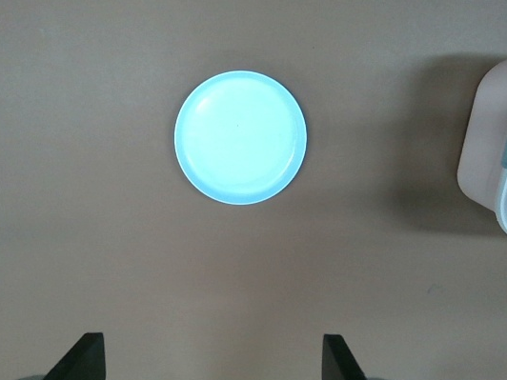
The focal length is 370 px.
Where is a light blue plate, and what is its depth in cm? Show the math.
Position in the image: (240, 135)
Edges: (193, 184), (287, 90)
Span in pixels = sqrt((287 - 193)**2 + (184 - 90)**2) = 133 px
Real span ~ 18.8 cm
Depth = focal length * real span / span in pixels = 370 * 18.8 / 133 = 52.3 cm
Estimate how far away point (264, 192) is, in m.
0.55
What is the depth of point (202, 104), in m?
0.52
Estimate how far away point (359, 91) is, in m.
0.52
